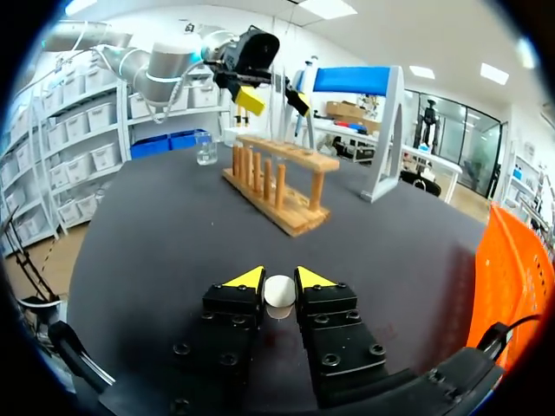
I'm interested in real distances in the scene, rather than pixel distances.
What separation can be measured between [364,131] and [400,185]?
1.749m

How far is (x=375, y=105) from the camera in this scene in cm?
408.8

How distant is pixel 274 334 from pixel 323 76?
49.6 cm

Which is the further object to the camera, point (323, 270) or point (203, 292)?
point (323, 270)

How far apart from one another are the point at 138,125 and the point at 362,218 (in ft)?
7.964

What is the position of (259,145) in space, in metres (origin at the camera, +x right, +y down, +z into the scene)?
(-0.035, -0.094, 0.286)

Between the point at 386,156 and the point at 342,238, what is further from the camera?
the point at 386,156

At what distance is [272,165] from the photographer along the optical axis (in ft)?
1.509

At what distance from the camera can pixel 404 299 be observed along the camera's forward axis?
12.7 cm

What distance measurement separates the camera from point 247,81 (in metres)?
0.247

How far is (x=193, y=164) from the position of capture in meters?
0.466

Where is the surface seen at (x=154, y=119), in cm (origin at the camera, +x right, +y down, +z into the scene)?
(-32.3, -21.4, 34.9)

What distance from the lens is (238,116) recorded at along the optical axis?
1.682 meters

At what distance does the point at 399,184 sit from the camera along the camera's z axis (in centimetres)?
40.8

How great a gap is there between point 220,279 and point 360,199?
0.270 m

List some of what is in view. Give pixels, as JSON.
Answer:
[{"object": "small white stopper", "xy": [279, 294]}, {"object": "small glass beaker", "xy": [206, 150]}]

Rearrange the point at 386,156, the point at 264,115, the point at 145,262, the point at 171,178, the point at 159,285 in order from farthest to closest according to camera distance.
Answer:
the point at 264,115
the point at 171,178
the point at 386,156
the point at 145,262
the point at 159,285

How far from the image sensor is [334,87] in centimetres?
35.0
